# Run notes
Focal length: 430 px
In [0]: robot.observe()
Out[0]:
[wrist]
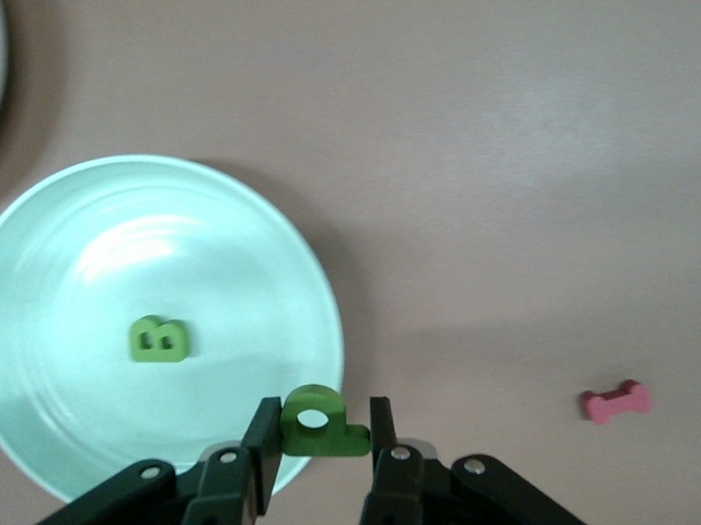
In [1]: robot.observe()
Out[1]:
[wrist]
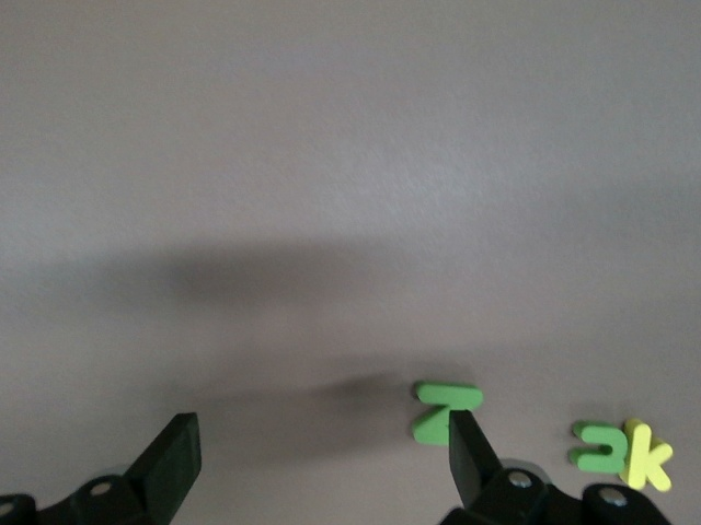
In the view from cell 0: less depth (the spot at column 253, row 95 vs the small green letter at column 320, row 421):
The small green letter at column 320, row 421
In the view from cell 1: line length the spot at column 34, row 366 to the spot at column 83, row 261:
0.06 m
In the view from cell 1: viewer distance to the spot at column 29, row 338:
0.20 m
